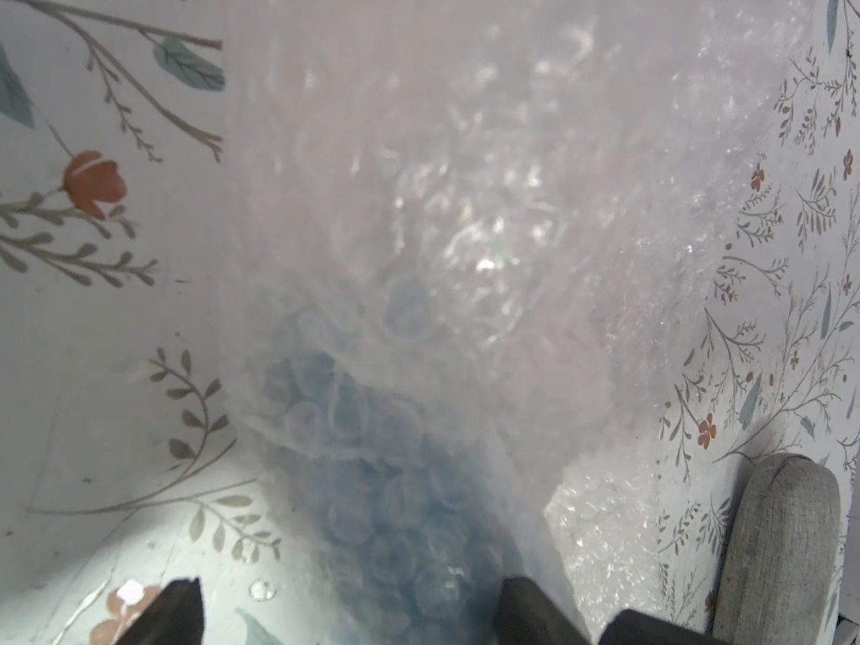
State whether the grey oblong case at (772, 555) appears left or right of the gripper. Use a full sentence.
Relative to the end effector, the grey oblong case at (772, 555) falls on the right.
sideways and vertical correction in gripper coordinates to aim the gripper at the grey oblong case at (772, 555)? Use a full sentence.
It's 9.0 inches to the right and 5.0 inches down in the gripper's frame.
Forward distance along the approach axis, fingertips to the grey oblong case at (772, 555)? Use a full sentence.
The forward distance from the fingertips along the approach axis to the grey oblong case at (772, 555) is 4.6 inches.
